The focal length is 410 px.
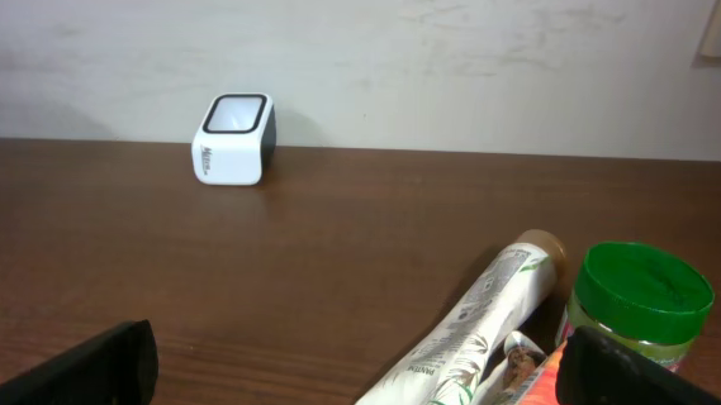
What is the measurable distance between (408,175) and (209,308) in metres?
0.31

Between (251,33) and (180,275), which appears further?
(251,33)

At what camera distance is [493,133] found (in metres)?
0.59

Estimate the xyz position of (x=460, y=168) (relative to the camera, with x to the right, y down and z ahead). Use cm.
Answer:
(13.6, -4.6, 56.3)

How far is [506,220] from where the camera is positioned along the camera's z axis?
0.45m

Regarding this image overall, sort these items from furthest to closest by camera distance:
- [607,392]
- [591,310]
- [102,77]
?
[102,77] > [591,310] > [607,392]

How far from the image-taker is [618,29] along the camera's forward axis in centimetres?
50.3

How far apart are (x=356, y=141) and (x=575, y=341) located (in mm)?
554

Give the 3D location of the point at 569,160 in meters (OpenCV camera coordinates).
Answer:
(0.294, -0.060, 0.582)

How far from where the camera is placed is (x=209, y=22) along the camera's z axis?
0.56 meters

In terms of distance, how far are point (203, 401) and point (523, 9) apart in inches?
21.07

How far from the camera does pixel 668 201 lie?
0.48m

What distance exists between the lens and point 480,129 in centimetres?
59.2

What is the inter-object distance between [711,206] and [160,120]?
75.7cm

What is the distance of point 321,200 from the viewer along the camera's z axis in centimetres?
49.1

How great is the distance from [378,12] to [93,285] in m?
0.45

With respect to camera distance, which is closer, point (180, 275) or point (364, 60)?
point (180, 275)

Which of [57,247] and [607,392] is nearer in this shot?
[607,392]

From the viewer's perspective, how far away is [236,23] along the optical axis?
561 millimetres

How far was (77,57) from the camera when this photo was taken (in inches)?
24.29

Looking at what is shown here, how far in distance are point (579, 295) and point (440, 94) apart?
0.38 meters

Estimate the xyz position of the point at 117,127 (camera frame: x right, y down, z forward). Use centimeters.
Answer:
(-40.6, -12.6, 67.1)

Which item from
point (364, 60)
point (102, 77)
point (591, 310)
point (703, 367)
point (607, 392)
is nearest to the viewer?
point (607, 392)
